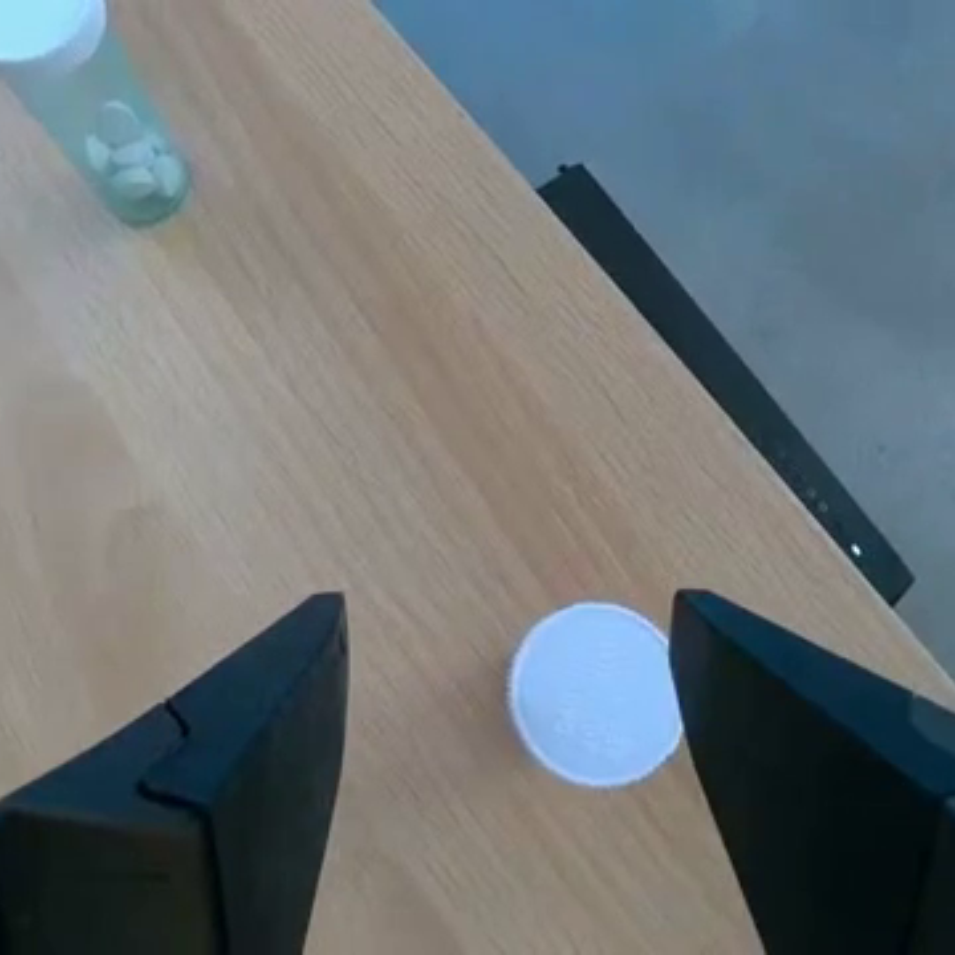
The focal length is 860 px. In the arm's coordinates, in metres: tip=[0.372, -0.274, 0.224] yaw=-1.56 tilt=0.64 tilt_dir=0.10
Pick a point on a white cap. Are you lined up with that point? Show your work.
White cap: at (598, 696)
Going straight down, the gripper lands at: (522, 640)
Offset right in the image: about 0.011 m
Offset up in the image: about -0.008 m
Image right, in the arm's axes = (cos(yaw), sin(yaw)) = (cos(-1.56), sin(-1.56)) = (0.011, -1.000)
Image up, in the arm's axes = (-sin(yaw), cos(yaw)) = (1.000, 0.011)
Move = offset right * image right + offset up * image up = 0.011 * (0.011, -1.000) + (-0.008) * (1.000, 0.011) = (-0.008, -0.011) m
Target = tip + move = (0.372, -0.274) + (-0.008, -0.011) = (0.364, -0.285) m
Distance to move = sqrt((-0.008)^2 + (-0.011)^2) = 0.014 m
Lined up (within 0.02 m)? 0.014 < 0.02, so yes
